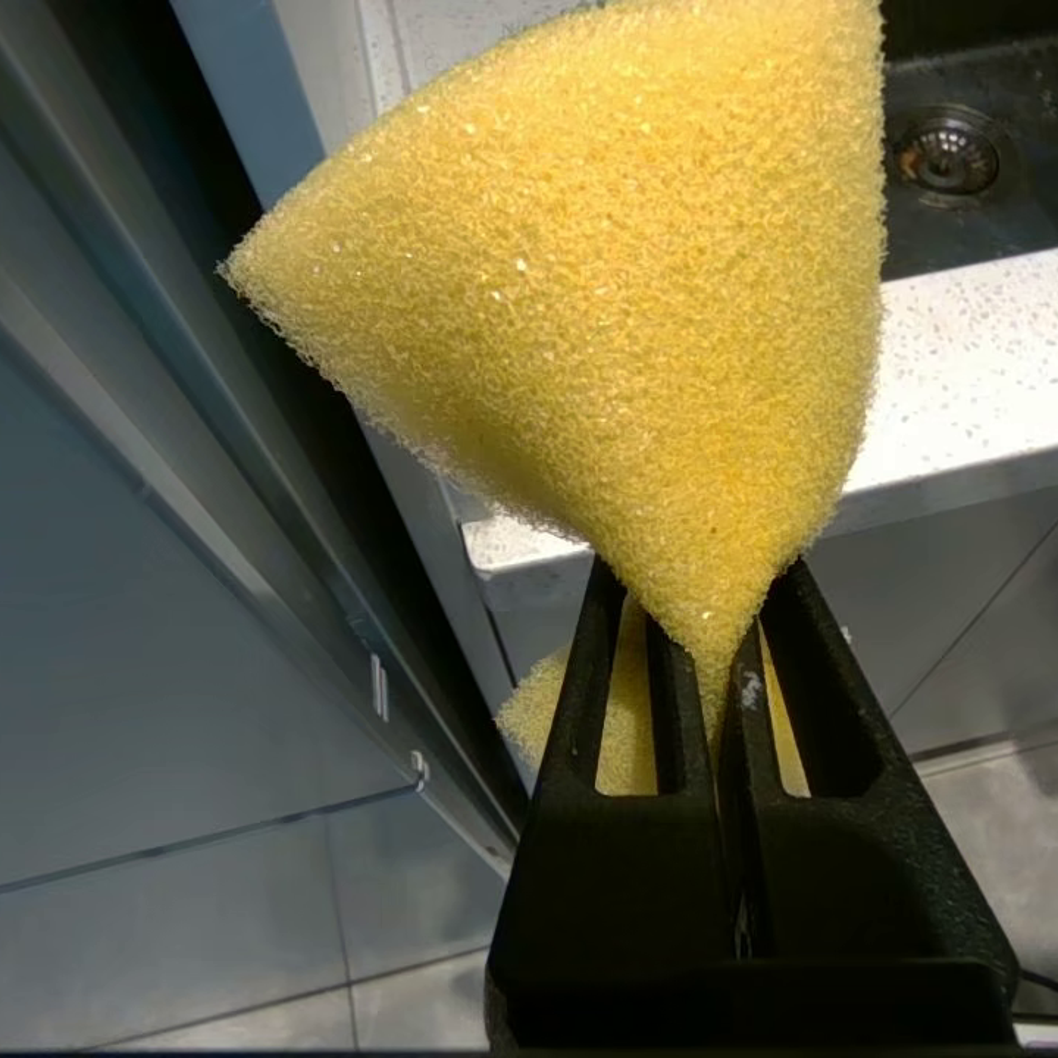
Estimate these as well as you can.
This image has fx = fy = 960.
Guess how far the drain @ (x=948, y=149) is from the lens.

Looks like 30.8 in.

